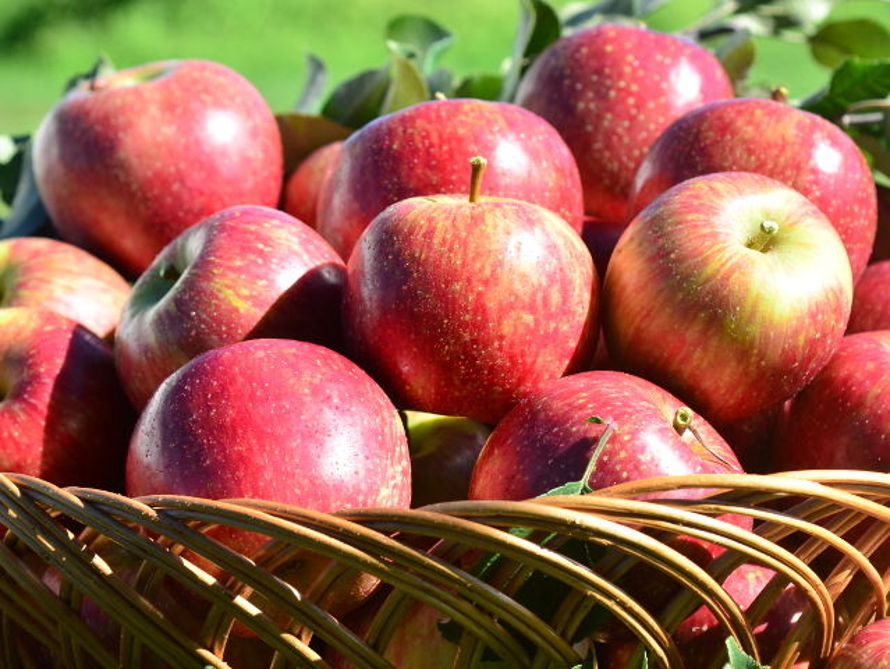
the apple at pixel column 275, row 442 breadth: 70 millimeters
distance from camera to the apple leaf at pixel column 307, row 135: 567 millimeters
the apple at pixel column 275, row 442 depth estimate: 372 millimeters
